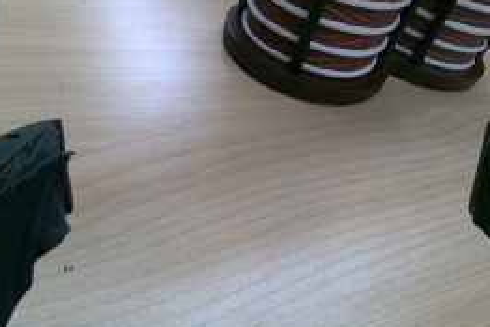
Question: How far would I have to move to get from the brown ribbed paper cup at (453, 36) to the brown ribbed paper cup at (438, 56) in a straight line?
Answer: 0.6 in

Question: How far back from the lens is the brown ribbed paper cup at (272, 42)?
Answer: 9.0 in

